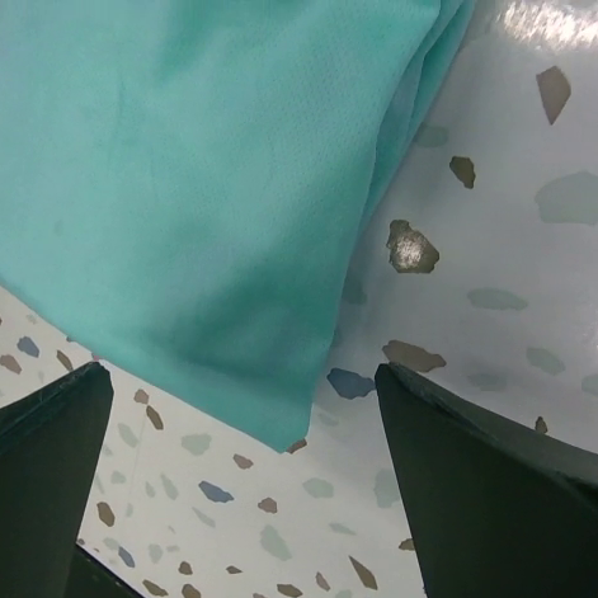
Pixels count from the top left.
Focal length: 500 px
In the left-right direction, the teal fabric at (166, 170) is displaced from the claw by 2.4 centimeters left.
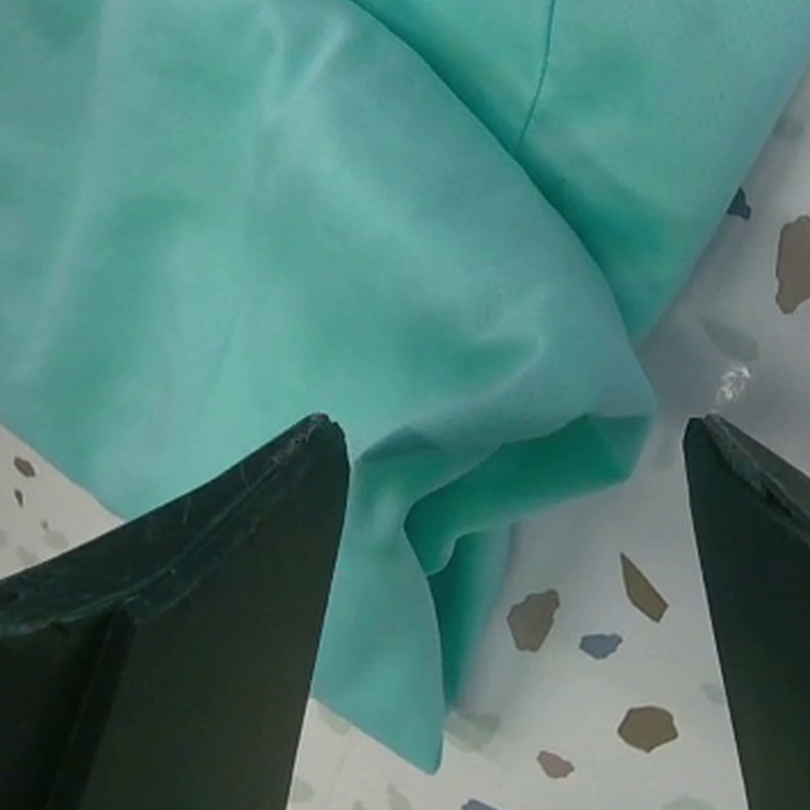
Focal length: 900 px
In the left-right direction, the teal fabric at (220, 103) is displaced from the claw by 6.7 centimeters left.
